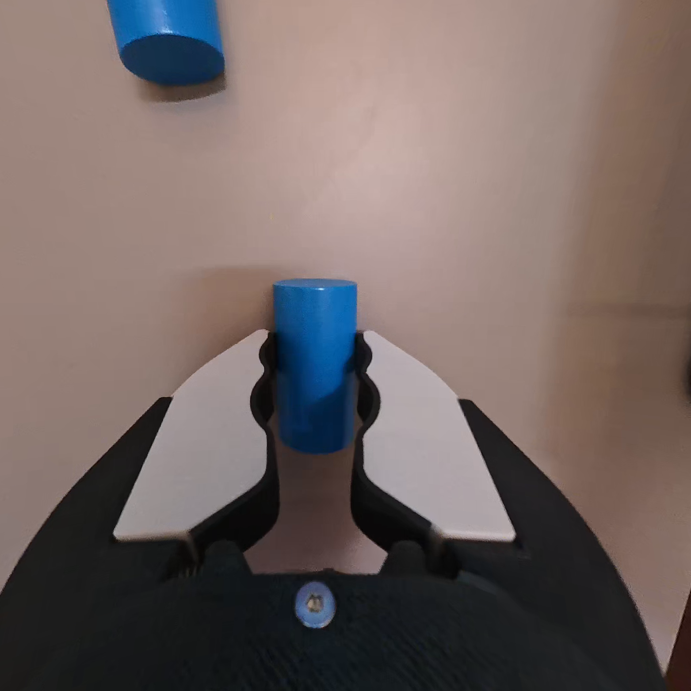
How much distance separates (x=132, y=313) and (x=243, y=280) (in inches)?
1.82

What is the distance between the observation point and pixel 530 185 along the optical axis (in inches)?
5.52

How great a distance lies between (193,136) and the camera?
12.2 centimetres

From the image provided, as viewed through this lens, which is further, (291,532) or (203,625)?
(291,532)

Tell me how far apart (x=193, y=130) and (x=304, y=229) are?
1.98 inches

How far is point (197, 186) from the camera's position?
12.6 centimetres

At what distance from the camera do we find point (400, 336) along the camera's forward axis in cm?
15.1

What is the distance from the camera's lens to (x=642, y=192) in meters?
0.146

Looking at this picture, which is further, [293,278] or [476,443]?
[293,278]

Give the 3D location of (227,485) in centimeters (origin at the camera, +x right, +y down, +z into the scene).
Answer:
(-2.4, 2.8, 6.8)

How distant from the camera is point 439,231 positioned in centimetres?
14.1

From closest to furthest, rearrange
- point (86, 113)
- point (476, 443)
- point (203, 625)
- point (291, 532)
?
1. point (203, 625)
2. point (476, 443)
3. point (86, 113)
4. point (291, 532)

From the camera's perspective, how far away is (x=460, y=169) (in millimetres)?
136

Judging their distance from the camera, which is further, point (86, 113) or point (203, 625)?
point (86, 113)

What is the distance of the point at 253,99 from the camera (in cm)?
12.2

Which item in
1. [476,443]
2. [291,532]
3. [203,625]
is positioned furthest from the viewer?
[291,532]

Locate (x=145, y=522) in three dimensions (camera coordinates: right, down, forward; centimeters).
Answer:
(-3.6, 3.2, 6.0)

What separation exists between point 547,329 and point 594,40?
0.099 meters

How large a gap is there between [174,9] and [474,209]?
111 mm

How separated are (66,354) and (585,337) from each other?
0.216 metres

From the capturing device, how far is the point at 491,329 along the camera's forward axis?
155 millimetres

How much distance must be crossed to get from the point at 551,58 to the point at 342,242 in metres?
0.091

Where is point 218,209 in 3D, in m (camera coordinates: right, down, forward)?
(-0.047, -0.050, 0.129)
